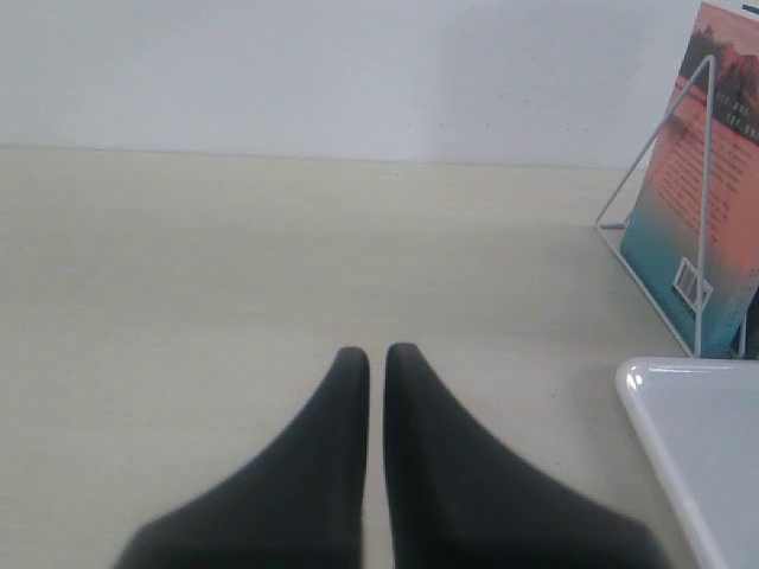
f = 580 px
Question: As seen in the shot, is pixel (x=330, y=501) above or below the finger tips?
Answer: Below.

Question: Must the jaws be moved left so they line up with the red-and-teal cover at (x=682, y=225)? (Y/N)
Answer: N.

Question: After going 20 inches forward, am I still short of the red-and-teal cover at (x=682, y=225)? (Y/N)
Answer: N.

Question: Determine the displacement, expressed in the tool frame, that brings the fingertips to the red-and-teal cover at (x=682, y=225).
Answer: Right: 9.0 inches, down: 2.4 inches and forward: 12.7 inches.

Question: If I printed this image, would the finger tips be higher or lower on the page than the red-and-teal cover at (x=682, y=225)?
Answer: Lower.

